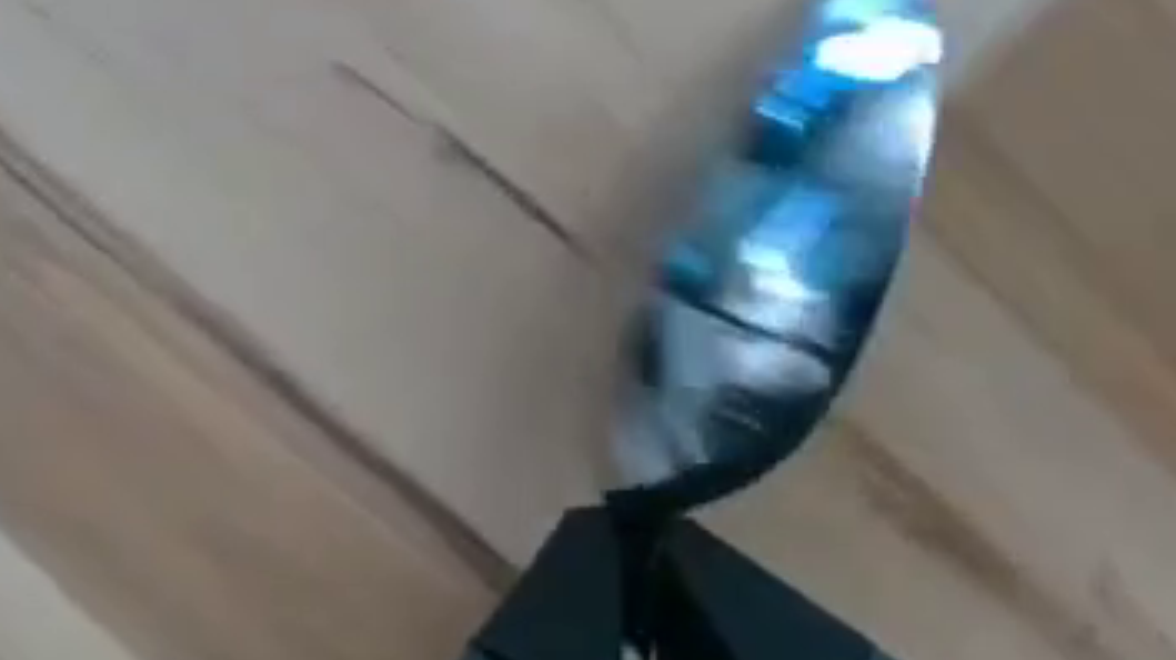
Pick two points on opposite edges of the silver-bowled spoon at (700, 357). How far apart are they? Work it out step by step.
Actual span ≈ 2.0 cm
Edges: (631, 323), (822, 418)
Span in the image = sqrt((822 - 631)^2 + (418 - 323)^2) = 213 px
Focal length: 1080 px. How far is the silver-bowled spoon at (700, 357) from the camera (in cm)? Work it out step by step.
Depth = focal length * actual span / span in the image = 1080 * 2.0 / 213 = 10.1 cm
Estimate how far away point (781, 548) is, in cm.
11.5
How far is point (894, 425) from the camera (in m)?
0.11
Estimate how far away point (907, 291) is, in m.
0.11
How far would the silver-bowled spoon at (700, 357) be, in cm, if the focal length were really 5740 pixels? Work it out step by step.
Depth = focal length * actual span / span in the image = 5740 * 2.0 / 213 = 53.9 cm
